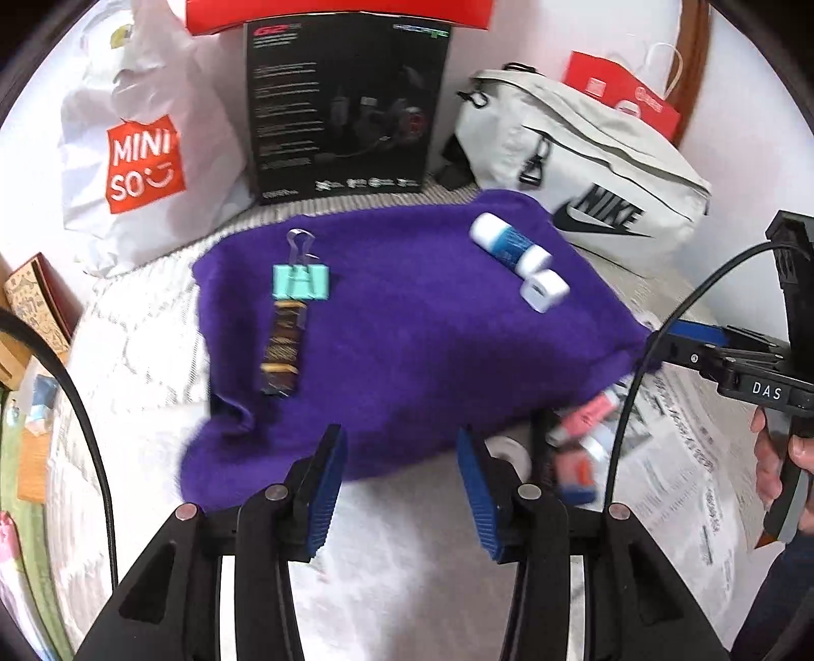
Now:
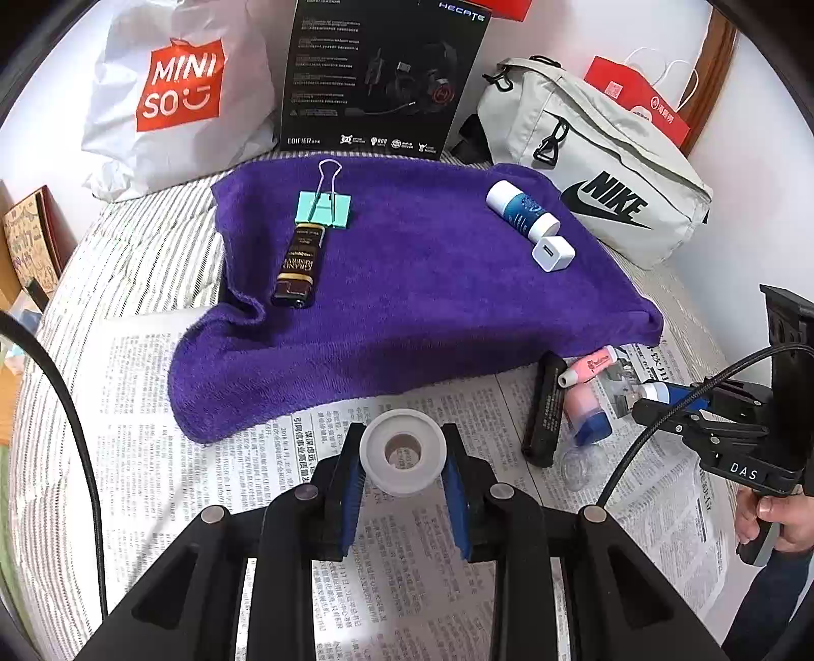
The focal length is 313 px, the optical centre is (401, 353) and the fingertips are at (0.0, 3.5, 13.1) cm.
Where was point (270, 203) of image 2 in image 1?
[247, 283]
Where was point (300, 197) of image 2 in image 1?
[275, 271]
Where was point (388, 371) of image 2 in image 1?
[377, 456]
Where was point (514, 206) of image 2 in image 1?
[500, 242]
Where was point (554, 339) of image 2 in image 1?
[548, 390]
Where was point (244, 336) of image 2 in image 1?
[238, 442]
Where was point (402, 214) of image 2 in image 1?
[384, 272]
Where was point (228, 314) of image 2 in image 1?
[219, 427]
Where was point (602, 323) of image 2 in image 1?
[598, 364]
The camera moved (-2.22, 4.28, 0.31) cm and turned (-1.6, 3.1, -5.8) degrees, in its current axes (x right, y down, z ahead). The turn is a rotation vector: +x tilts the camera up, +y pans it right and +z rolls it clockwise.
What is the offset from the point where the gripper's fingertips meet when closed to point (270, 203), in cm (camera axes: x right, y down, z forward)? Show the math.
Match in image 1: (247, 283)
Lens distortion: too large to triangulate
Depth by eye: about 21.8 cm
Right of the camera: about -10.7 cm
Down from the camera: about -12.2 cm
From the fingertips = (right, down, depth) - fingertips = (-10.7, -12.2, 21.8) - (0.0, 3.5, 13.1) = (-10.7, -15.7, 8.7) cm
Between the fingers? no
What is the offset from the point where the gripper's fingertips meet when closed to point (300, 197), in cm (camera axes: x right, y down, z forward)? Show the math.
Match in image 1: (275, 271)
Lens distortion: too large to triangulate
Depth by eye: about 21.4 cm
Right of the camera: about -7.9 cm
Down from the camera: about -12.2 cm
From the fingertips = (right, down, depth) - fingertips = (-7.9, -12.2, 21.4) - (0.0, 3.5, 13.1) = (-7.9, -15.7, 8.3) cm
Between the fingers? no
